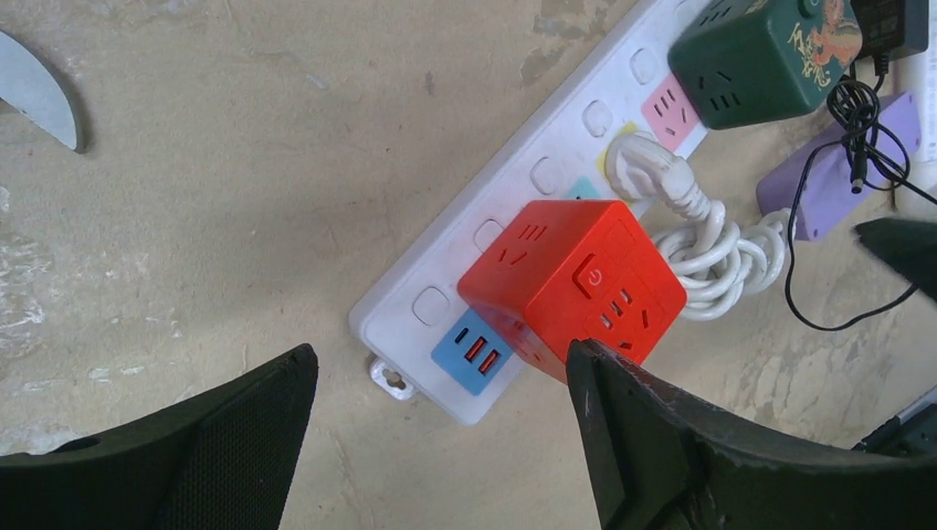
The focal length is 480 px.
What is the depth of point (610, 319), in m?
0.178
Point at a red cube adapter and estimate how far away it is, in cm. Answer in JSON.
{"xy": [570, 278], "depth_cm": 16.8}
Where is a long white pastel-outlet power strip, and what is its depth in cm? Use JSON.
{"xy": [446, 358], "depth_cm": 21.5}
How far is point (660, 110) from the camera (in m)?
0.255
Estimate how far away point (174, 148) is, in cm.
18.7
